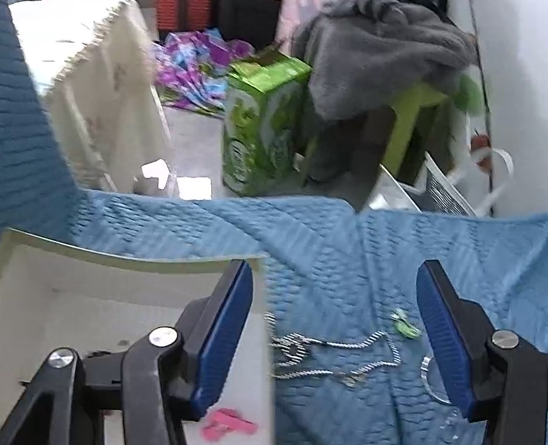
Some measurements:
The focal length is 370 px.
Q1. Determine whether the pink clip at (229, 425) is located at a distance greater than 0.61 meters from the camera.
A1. no

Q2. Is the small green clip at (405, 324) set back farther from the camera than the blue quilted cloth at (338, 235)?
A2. no

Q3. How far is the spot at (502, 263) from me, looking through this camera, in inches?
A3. 16 inches

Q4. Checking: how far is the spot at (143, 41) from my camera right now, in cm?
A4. 65 centimeters

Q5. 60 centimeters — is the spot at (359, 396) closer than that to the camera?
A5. yes

